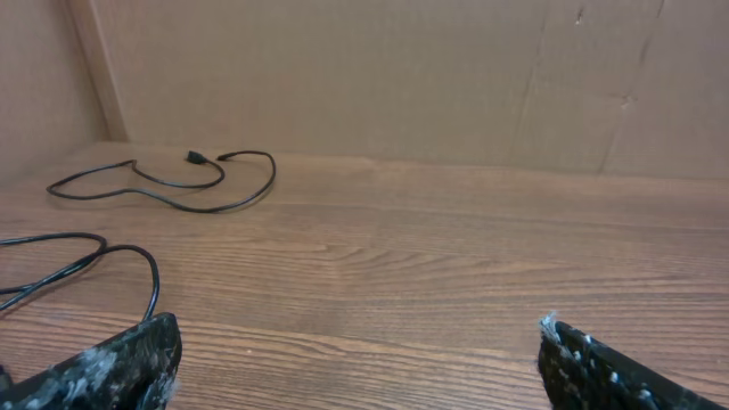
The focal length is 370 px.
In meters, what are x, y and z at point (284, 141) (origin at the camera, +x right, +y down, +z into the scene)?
(-0.139, -0.110, 0.632)

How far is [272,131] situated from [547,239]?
1.474 feet

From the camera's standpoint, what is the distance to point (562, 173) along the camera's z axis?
1.918 ft

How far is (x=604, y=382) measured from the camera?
0.234ft

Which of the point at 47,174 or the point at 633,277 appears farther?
the point at 47,174

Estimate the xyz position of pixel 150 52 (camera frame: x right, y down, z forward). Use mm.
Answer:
(-342, -244, 584)

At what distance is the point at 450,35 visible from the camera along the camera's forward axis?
0.525 meters

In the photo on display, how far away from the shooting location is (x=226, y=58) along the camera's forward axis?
1.886 ft

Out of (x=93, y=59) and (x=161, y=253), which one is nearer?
(x=161, y=253)

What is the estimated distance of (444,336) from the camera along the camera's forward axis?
0.303 m

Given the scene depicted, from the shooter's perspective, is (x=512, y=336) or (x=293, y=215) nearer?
(x=512, y=336)

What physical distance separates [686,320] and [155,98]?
759 mm

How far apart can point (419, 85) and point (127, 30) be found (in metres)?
0.464

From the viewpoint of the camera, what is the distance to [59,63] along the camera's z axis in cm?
59.5

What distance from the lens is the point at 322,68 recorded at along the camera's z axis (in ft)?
1.857

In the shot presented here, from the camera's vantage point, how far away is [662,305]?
0.338 meters

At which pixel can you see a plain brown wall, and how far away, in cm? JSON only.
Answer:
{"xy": [399, 80], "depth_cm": 56.2}

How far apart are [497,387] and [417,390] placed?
5.8 cm
